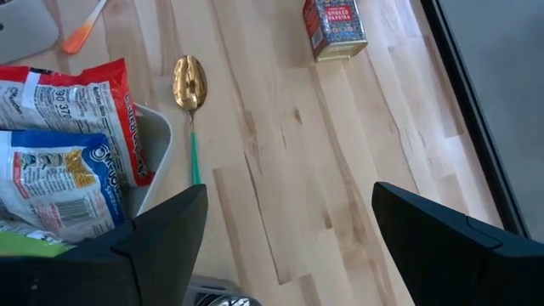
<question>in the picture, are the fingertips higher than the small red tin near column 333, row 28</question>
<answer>No</answer>
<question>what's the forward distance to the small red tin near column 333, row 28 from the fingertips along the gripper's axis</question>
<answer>29.9 cm</answer>
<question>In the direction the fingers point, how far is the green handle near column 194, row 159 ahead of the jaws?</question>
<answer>21.4 cm</answer>
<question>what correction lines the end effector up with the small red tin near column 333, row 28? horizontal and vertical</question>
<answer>Right by 7.1 cm; up by 7.8 cm</answer>
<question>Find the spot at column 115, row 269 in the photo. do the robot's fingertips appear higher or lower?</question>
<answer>Higher</answer>
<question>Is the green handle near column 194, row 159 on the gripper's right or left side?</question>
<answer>Left</answer>
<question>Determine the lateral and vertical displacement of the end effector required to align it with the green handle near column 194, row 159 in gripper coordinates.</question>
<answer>Left by 10.3 cm; down by 7.2 cm</answer>
